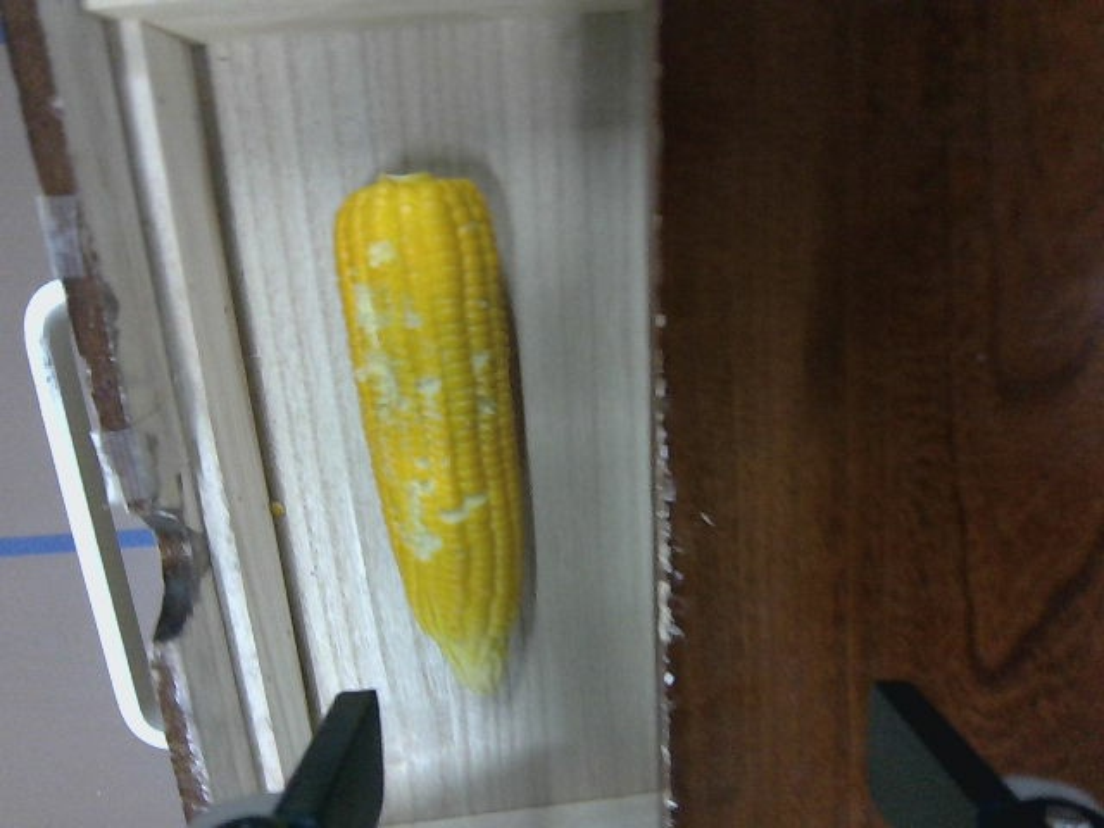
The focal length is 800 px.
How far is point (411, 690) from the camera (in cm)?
31.5
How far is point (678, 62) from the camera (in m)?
0.183
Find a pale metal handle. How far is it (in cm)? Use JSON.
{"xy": [47, 328], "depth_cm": 24.1}
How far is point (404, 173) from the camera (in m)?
0.267
